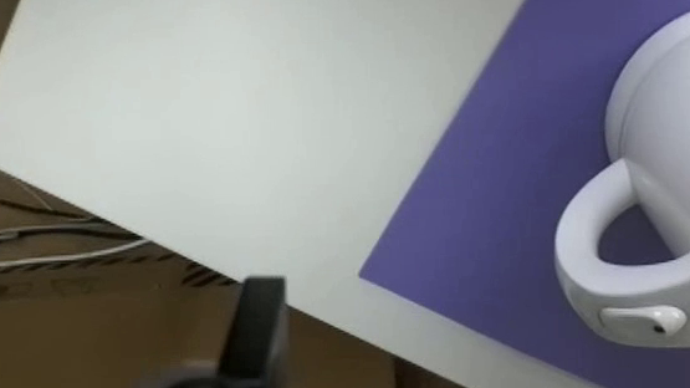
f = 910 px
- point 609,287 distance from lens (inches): 15.9
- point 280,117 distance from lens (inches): 21.4
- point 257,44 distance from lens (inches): 20.7
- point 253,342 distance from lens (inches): 5.2
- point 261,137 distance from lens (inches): 21.6
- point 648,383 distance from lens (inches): 24.4
